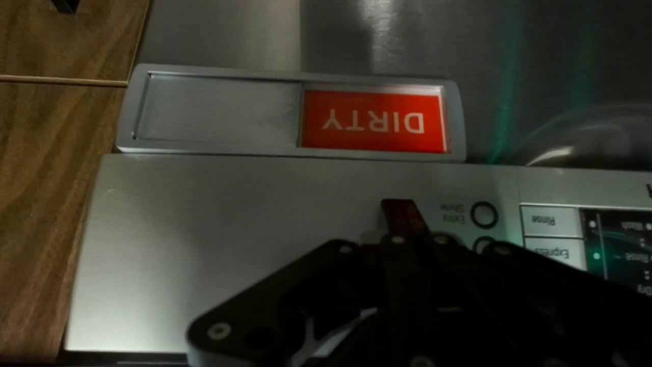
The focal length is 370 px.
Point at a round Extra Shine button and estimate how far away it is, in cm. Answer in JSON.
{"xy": [484, 214], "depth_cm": 17.6}
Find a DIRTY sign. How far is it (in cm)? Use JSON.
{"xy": [375, 121], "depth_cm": 19.8}
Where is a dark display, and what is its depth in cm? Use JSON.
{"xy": [619, 250], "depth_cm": 17.5}
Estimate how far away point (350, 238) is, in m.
0.169
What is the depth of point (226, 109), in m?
0.192
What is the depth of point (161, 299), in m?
0.160
